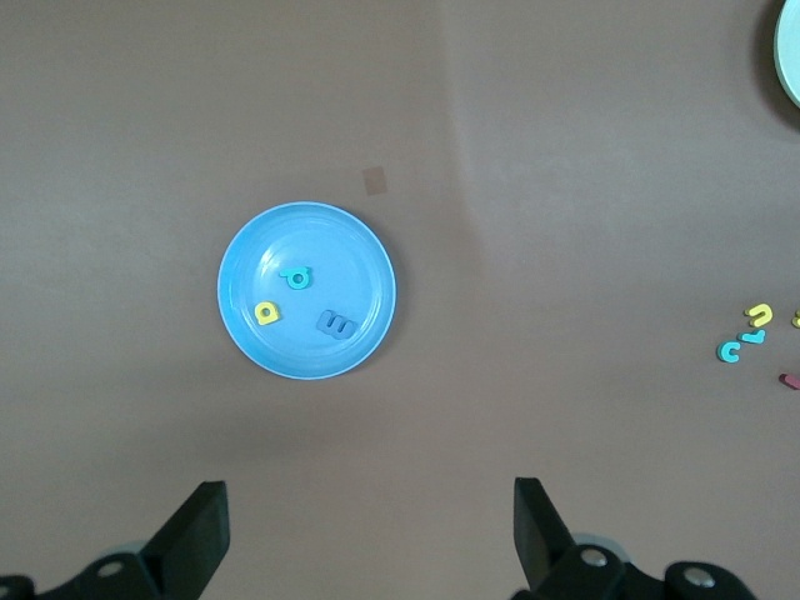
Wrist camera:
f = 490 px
1. distance from fingertips to the blue plate at (306, 288)?
A) 0.217 m
B) 0.414 m
B)
